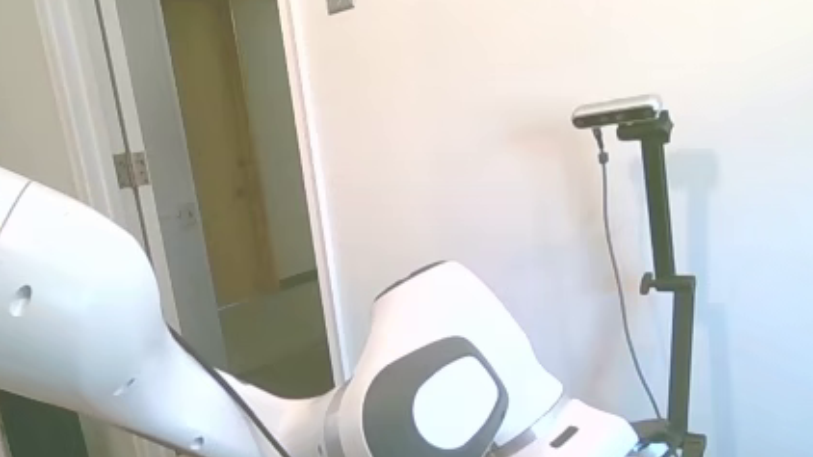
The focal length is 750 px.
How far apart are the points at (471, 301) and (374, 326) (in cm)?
6.8
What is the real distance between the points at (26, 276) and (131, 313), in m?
0.057
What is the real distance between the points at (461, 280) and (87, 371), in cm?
25.4
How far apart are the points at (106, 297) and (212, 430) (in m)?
0.153
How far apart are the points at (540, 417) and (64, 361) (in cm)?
30.4
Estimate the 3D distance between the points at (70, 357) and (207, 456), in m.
0.156
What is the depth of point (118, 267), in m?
0.389
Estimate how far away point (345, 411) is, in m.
0.464
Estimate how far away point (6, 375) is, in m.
0.379
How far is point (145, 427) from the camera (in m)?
0.477
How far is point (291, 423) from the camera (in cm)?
53.9
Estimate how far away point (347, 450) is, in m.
0.461
